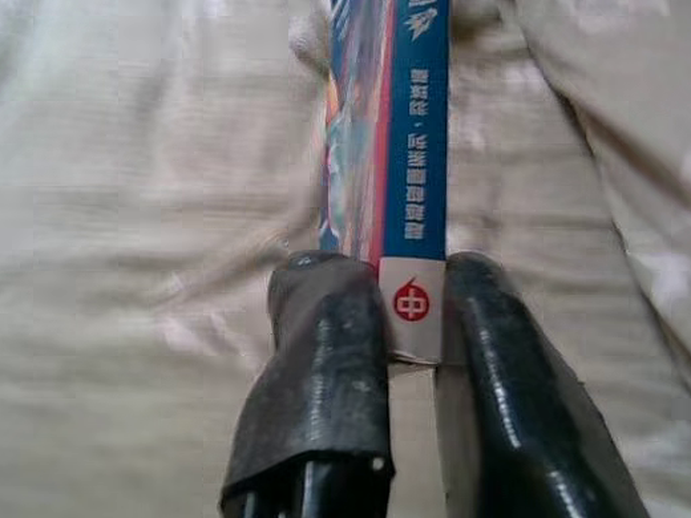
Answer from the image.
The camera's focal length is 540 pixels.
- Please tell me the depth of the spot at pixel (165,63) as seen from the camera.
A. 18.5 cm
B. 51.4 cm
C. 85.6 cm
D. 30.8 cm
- B. 51.4 cm
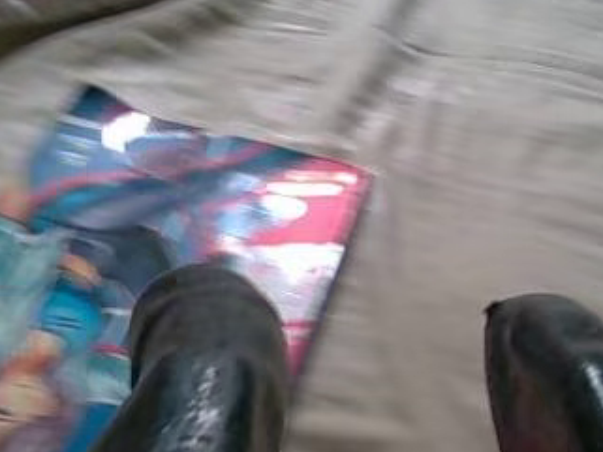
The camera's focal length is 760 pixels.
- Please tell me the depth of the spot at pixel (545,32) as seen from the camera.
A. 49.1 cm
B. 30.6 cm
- A. 49.1 cm
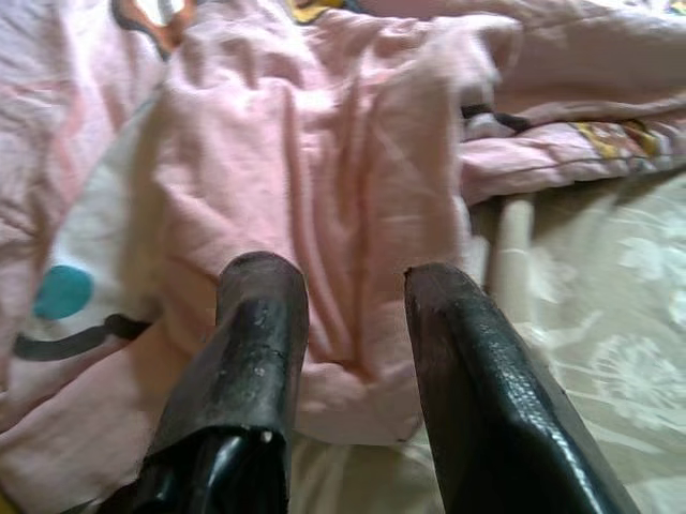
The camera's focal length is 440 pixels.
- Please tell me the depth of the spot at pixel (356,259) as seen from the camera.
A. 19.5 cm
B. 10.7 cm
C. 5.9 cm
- A. 19.5 cm
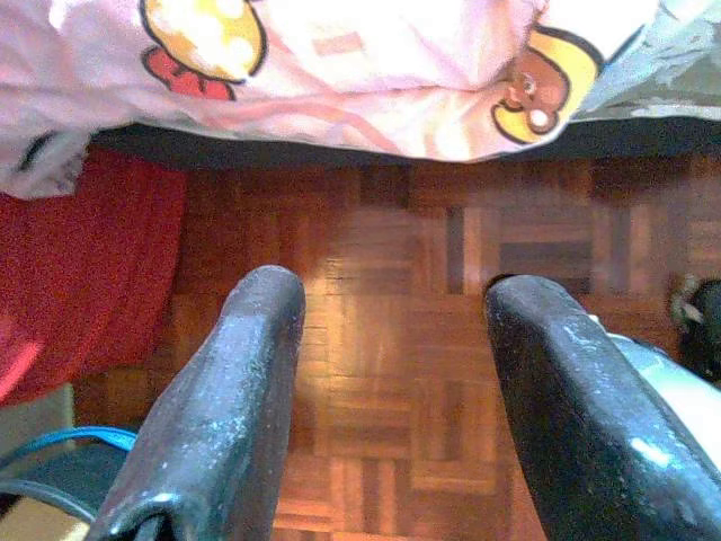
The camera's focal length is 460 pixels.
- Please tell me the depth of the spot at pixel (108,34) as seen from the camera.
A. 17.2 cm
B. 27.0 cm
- B. 27.0 cm
